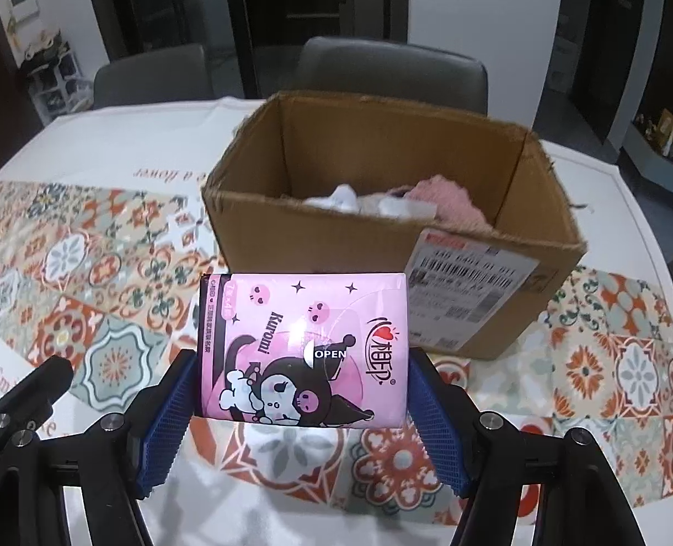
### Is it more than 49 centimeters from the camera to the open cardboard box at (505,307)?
no

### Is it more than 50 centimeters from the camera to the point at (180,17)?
yes

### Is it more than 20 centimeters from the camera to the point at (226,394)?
no

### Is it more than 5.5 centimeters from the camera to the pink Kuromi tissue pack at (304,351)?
yes

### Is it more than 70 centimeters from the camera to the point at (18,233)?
no

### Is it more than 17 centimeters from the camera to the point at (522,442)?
no

